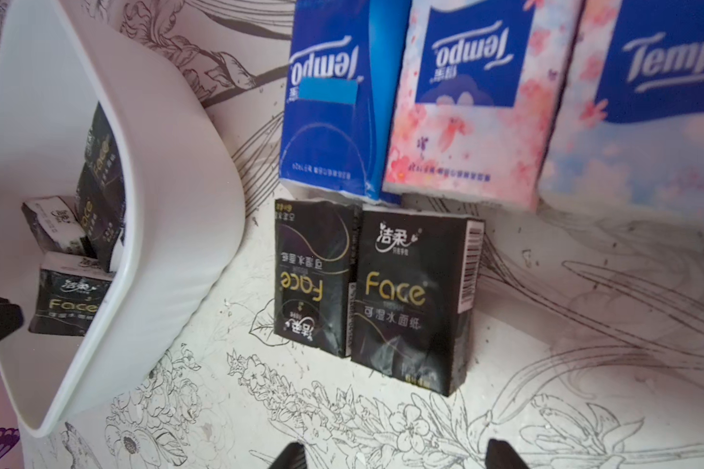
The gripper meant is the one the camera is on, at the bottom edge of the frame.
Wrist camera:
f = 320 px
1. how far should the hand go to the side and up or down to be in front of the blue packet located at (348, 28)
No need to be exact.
Left 19 millimeters, up 110 millimeters
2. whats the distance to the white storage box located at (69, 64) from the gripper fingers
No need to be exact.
Approx. 291 millimeters
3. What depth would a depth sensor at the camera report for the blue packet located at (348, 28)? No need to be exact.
Approx. 117 millimeters
